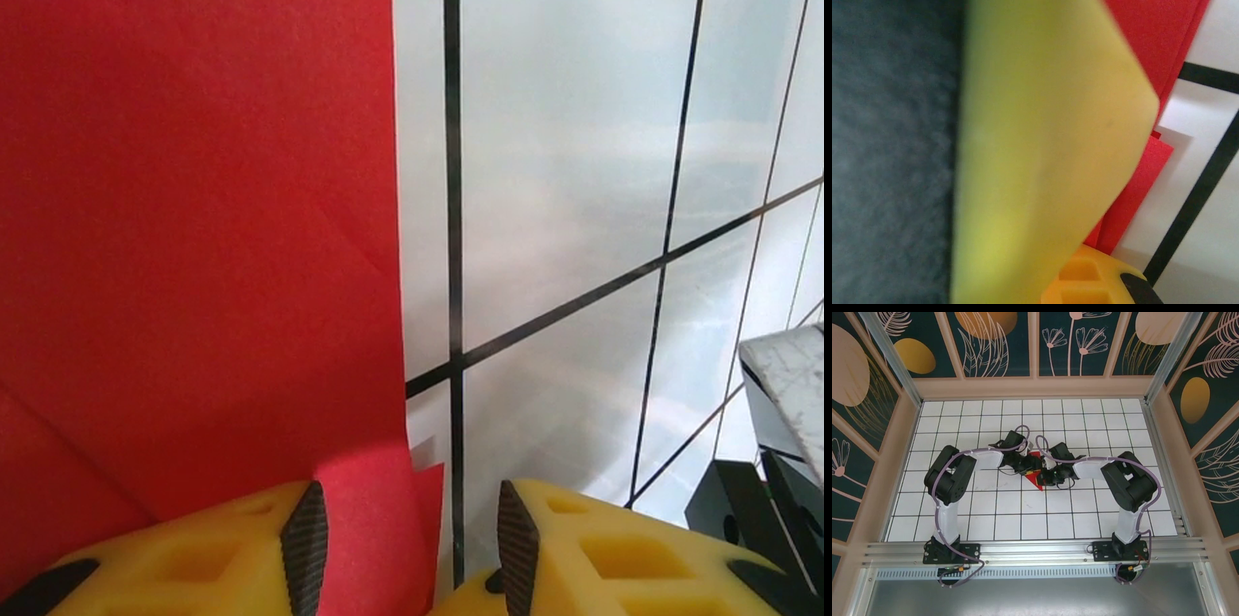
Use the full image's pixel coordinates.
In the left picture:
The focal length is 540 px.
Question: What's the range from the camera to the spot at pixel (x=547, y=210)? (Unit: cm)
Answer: 12.2 centimetres

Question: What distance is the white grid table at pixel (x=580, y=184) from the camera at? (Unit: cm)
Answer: 12.9 centimetres

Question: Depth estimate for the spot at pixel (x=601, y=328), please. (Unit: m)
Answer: 0.156 metres

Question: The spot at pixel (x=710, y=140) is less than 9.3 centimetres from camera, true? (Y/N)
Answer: N

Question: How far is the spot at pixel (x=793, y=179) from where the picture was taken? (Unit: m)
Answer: 0.259 metres

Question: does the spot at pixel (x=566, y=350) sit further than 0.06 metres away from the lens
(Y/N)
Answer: Y

